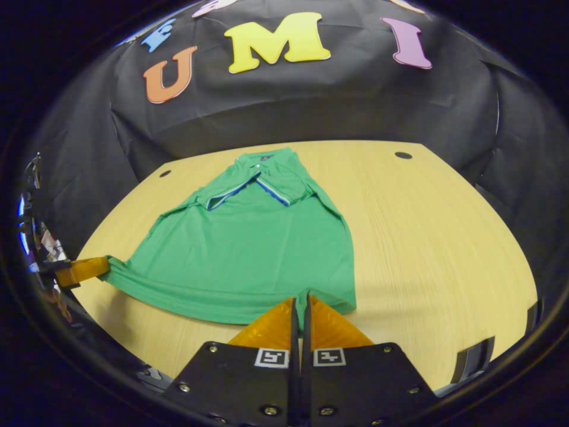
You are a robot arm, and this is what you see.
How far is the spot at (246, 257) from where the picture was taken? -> Depth: 9.9 in.
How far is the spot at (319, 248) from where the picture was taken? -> Looks like 9.7 in.
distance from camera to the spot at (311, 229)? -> I'd say 10.9 in.
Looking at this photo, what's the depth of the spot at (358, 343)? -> Roughly 2.9 in.
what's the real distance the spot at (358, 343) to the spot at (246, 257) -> I'd say 7.9 in.
